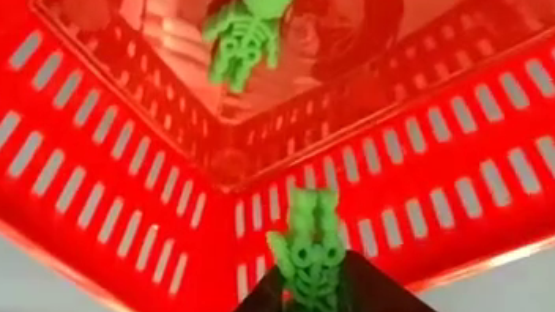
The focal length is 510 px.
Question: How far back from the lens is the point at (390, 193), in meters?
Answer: 0.145 m.

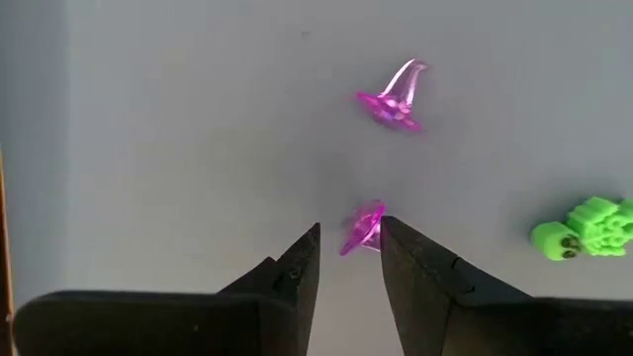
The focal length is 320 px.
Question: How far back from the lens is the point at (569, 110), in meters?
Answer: 0.103 m.

